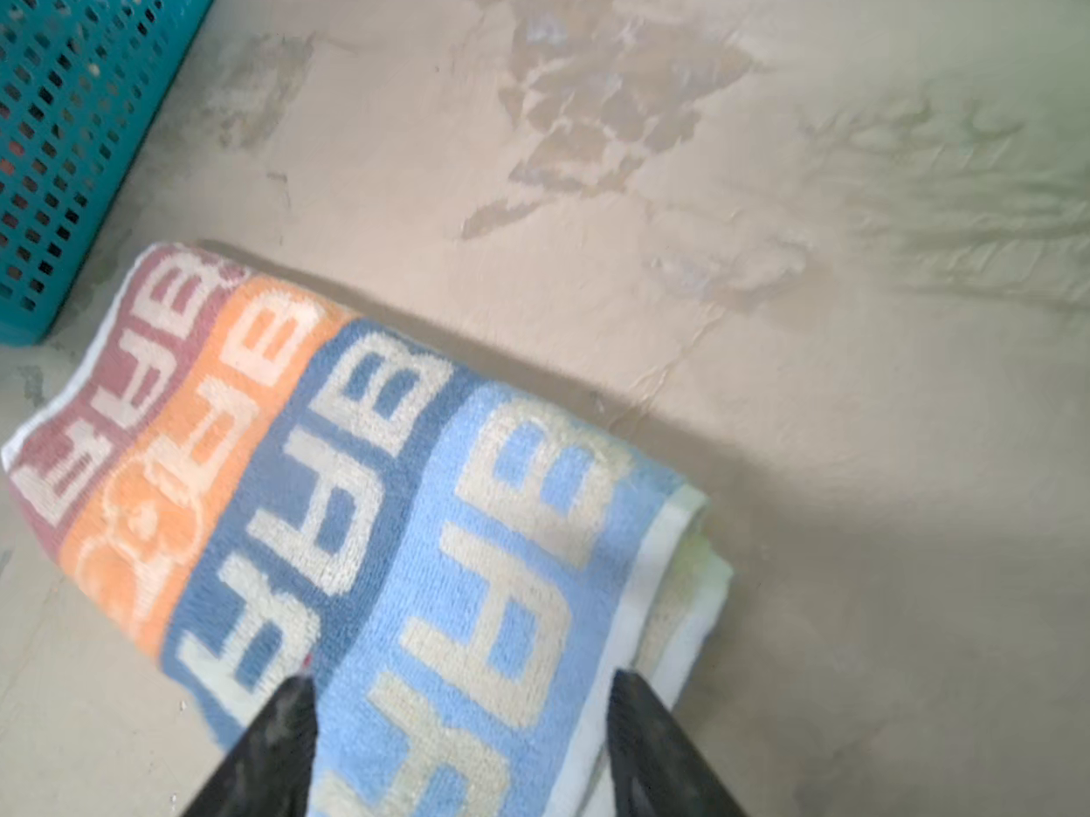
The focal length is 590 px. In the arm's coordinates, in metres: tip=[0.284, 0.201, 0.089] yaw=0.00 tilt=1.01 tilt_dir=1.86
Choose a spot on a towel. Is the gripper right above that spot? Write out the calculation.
Towel: at (357, 497)
Spot straight below the gripper: (552, 711)
Gap right in the picture: about -0.052 m
Gap up in the picture: about 0.053 m
Picture right, in the arm's axes = (cos(yaw), sin(yaw)) = (cos(0.00), sin(0.00)) = (1.000, 0.000)
Picture up, in the arm's axes = (-sin(yaw), cos(yaw)) = (0.000, 1.000)
Move = gap right * picture right + gap up * picture up = -0.052 * (1.000, 0.000) + 0.053 * (0.000, 1.000) = (-0.052, 0.053) m
Goal = tip + move = (0.284, 0.201) + (-0.052, 0.053) = (0.232, 0.254) m
Length of the move = sqrt((-0.052)^2 + 0.053^2) = 0.074 m
Lined up (within 0.02 m)? 0.074 >= 0.02, so no
